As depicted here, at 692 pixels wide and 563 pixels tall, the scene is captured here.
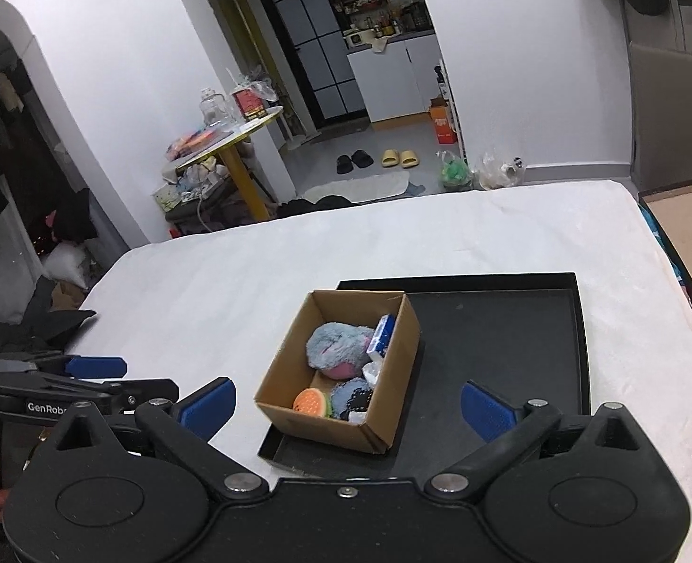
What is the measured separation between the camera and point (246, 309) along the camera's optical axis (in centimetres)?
74.1

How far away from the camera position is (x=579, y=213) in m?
0.598

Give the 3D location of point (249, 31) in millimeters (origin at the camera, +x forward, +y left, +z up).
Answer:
(2744, 952, 2491)

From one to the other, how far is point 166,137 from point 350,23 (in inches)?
77.63

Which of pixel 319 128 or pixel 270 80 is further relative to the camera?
pixel 319 128

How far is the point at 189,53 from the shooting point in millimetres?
1486

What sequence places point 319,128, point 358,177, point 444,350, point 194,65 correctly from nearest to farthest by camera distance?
point 444,350 → point 194,65 → point 358,177 → point 319,128

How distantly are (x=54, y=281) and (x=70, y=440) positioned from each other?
2.776 m

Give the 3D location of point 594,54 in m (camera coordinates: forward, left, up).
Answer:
(0.991, -1.077, 1.004)

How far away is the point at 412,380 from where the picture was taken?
461 millimetres

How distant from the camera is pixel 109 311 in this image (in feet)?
3.319

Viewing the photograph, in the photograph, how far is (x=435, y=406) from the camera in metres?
0.416

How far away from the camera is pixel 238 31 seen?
2.691 meters

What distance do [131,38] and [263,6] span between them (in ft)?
6.080

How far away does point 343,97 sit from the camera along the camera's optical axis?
310.7 centimetres

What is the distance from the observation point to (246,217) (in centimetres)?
162.7

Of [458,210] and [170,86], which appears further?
[170,86]

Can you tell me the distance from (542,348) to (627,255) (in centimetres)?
26.4

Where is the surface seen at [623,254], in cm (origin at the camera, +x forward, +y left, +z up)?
(47.4, -48.8, 5.3)

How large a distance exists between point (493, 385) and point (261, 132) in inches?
76.98

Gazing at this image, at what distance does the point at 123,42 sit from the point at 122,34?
0.058 m

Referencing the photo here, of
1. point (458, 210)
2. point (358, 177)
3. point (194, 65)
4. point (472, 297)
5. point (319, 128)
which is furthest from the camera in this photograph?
point (319, 128)

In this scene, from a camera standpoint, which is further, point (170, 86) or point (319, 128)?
point (319, 128)
